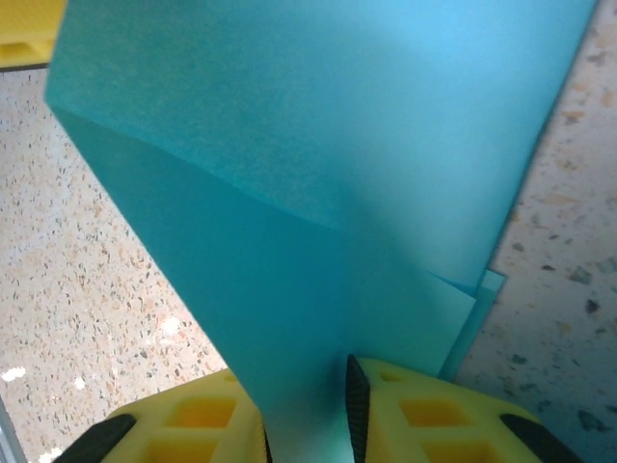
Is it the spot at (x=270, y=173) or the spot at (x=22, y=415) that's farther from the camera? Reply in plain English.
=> The spot at (x=22, y=415) is farther.
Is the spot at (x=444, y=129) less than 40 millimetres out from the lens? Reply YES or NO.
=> NO.
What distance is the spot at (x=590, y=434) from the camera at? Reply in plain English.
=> It's roughly 69 millimetres from the lens.
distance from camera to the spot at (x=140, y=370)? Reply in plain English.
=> Depth: 149 millimetres.
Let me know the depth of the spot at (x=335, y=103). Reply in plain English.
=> Roughly 87 millimetres.
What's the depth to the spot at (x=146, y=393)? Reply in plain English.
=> Somewhere near 147 millimetres.
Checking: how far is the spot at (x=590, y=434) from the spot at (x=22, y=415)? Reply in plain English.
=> Estimated: 272 millimetres.
